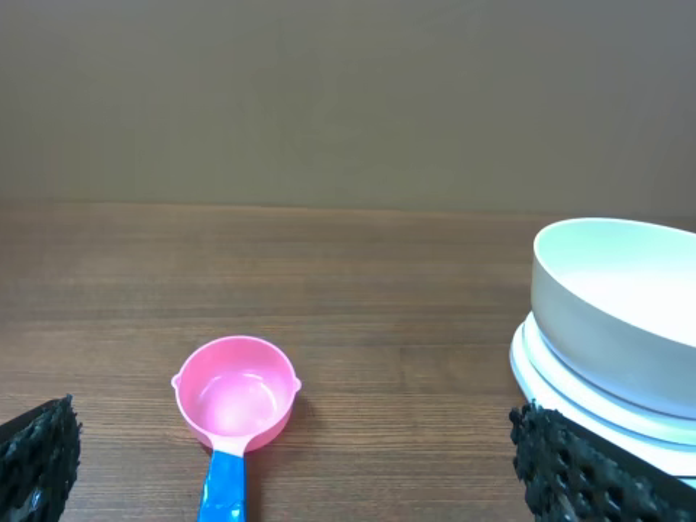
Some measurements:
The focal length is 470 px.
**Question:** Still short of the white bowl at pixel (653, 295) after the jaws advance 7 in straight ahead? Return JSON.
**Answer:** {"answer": true}

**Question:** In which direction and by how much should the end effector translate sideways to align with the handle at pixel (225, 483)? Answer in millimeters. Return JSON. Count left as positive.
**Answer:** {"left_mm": 42}

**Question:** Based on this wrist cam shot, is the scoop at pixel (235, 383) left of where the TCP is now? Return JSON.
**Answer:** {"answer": true}

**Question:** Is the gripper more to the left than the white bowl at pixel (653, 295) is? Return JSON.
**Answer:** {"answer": true}

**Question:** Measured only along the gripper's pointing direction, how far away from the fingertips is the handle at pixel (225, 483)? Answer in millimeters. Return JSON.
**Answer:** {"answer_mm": 97}

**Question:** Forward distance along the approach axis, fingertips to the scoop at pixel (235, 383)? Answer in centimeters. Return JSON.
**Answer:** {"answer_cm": 18}

